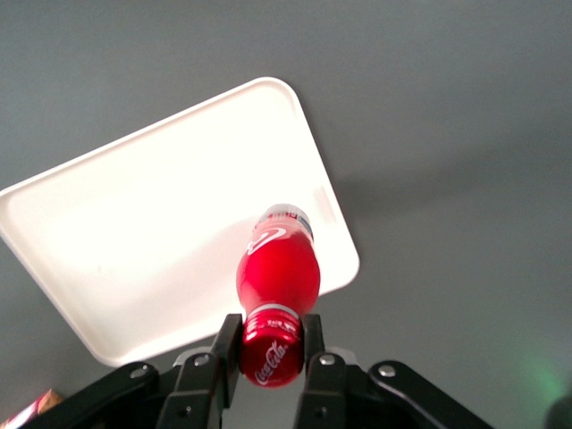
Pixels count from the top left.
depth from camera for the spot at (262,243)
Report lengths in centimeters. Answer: 18.6 centimeters
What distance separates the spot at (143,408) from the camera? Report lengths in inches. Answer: 3.8 inches
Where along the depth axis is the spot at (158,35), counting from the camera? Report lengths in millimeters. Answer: 342 millimeters
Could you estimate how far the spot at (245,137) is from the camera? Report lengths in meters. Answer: 0.377 meters
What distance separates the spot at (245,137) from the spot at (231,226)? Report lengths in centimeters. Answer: 10.6 centimeters
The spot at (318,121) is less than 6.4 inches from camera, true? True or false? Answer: False
